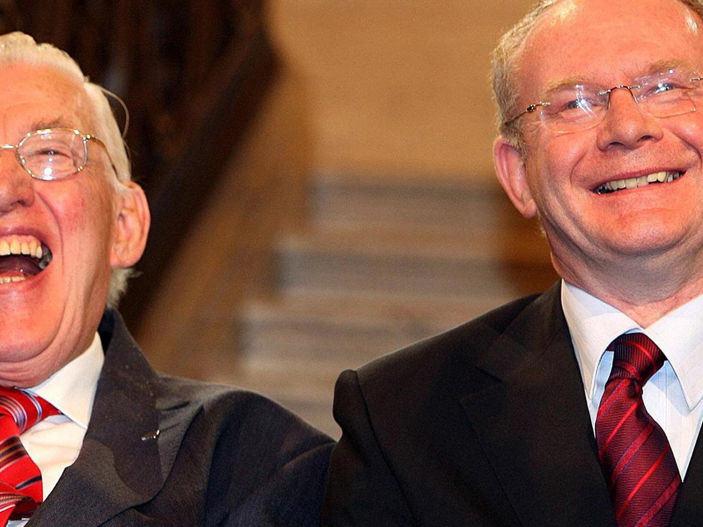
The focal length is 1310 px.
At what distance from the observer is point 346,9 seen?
231 inches

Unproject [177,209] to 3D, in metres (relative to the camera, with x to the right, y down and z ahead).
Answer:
(-0.56, -0.17, 4.20)

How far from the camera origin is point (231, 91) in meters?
4.76

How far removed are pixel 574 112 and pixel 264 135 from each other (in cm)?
271

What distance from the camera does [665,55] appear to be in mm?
2177

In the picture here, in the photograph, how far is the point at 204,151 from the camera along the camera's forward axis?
14.7 feet

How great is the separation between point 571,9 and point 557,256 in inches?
16.6

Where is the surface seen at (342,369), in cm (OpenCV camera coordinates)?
(-3, 33, 403)

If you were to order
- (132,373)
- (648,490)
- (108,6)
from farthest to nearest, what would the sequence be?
1. (108,6)
2. (132,373)
3. (648,490)

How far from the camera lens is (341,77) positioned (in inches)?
225

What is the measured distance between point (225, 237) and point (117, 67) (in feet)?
2.22

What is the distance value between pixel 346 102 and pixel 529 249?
156 cm

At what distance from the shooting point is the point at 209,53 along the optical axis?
465 centimetres

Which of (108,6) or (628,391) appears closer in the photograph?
(628,391)

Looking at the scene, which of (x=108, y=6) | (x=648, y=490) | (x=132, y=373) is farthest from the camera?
(x=108, y=6)

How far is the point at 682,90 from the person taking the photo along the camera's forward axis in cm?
217

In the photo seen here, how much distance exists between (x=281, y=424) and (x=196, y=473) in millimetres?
195

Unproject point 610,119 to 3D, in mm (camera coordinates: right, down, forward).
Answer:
(418, -233, 2136)

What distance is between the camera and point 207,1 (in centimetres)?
461

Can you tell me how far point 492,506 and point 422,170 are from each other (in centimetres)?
325

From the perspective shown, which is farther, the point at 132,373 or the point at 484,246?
the point at 484,246

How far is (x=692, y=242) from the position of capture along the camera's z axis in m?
2.11

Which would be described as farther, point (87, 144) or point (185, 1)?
point (185, 1)
